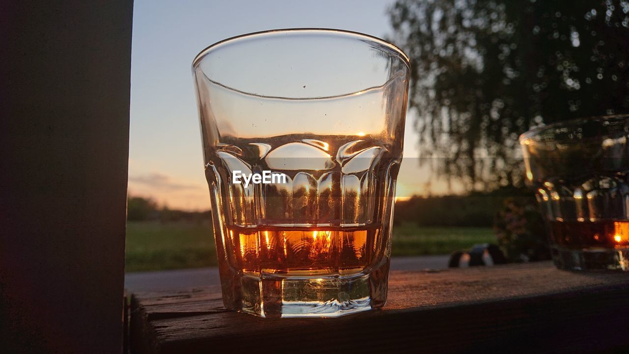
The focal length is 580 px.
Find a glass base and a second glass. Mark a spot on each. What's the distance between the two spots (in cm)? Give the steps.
Glass base: pixel (307, 294), depth ≈ 20.7 cm
Second glass: pixel (301, 167), depth ≈ 21.6 cm
Difference across the image ≈ 4.6 cm
Depth difference = 21.6 - 20.7 = 0.9 cm
Total distance = sqrt(difference across the image^2 + depth difference^2) = sqrt(4.6^2 + 0.9^2) = 4.7 cm
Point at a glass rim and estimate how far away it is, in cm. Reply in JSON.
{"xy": [307, 29], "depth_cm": 21.0}
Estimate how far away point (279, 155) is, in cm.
21.5
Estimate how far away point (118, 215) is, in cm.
20.2
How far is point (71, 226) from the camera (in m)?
0.198
